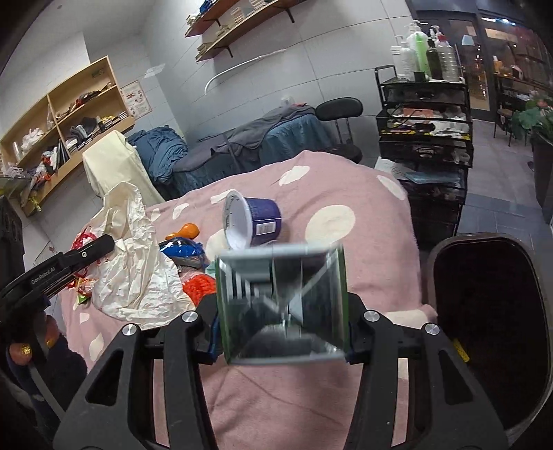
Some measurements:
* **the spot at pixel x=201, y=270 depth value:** 32.3 centimetres
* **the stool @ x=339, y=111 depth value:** 111.2 centimetres
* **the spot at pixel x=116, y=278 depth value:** 14.4 centimetres
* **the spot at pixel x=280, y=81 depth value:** 131.2 centimetres
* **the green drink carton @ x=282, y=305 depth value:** 7.7 centimetres
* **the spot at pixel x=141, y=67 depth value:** 192.9 centimetres
